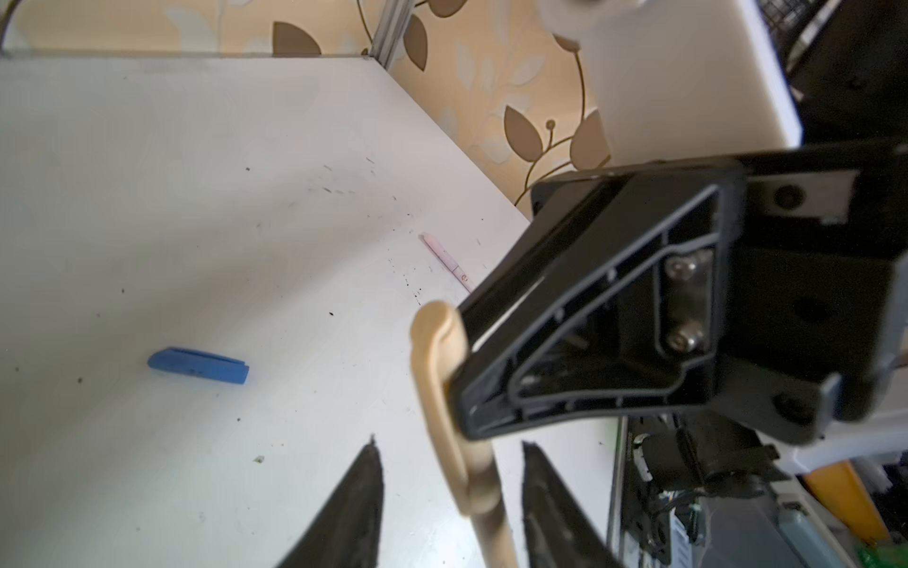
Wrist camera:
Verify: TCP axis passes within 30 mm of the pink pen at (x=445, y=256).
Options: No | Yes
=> No
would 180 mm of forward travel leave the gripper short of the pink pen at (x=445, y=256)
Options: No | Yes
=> Yes
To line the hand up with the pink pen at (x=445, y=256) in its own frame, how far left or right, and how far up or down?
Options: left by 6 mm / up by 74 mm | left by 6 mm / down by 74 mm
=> left by 6 mm / down by 74 mm
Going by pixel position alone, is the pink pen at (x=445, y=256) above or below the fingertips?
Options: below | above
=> above
